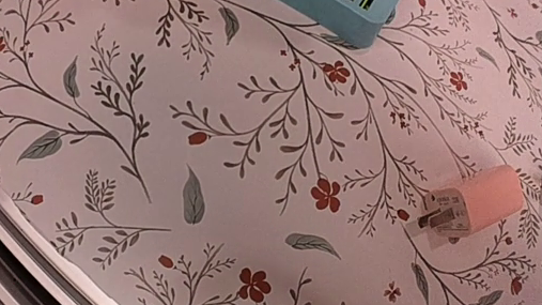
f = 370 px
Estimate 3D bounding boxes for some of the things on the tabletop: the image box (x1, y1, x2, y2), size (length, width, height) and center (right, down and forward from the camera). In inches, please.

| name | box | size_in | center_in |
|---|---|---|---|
| pink block | [427, 165, 524, 238] | [2.0, 1.1, 1.7] | [4.4, 1.0, 7.3] |

